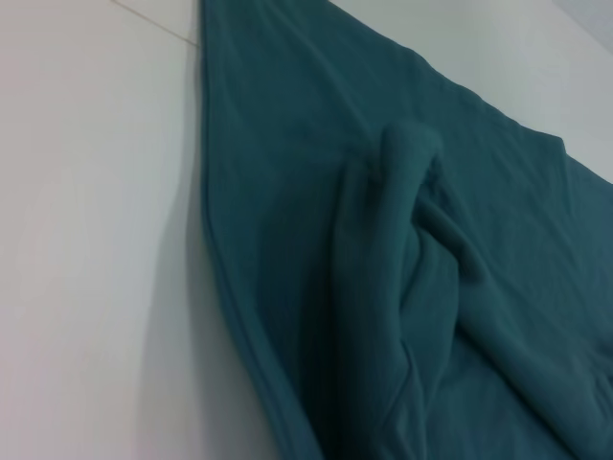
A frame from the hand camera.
Between the spot at x=146, y=33 and the spot at x=97, y=87, the nearer to the camera turns out to be the spot at x=97, y=87.
Between the spot at x=276, y=369 and the spot at x=514, y=148, the nearer to the camera turns out to be the spot at x=276, y=369.
Between the spot at x=256, y=411 and the spot at x=187, y=129, the nearer to the camera turns out to be the spot at x=256, y=411.
From the lens, the spot at x=416, y=310 is about 284 millimetres away.
